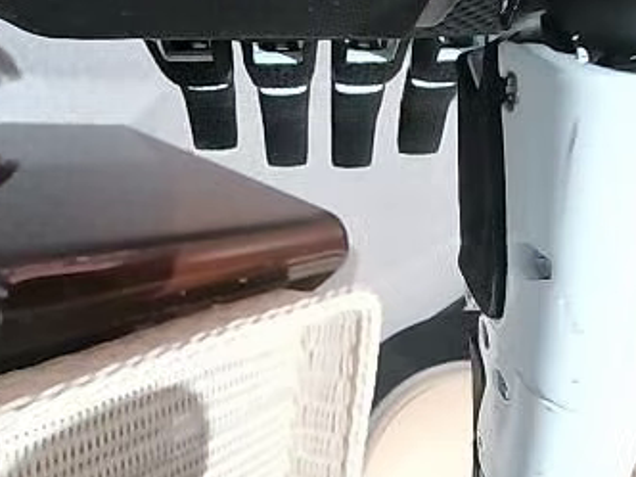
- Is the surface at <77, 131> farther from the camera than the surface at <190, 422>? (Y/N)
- Y.
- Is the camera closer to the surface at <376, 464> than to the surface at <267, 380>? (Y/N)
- N.
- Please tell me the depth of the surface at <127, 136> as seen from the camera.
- 0.647 metres.
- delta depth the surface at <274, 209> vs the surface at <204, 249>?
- 0.081 metres.
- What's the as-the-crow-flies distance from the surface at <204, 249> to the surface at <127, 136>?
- 0.287 metres.
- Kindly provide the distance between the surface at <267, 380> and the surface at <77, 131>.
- 0.332 metres.
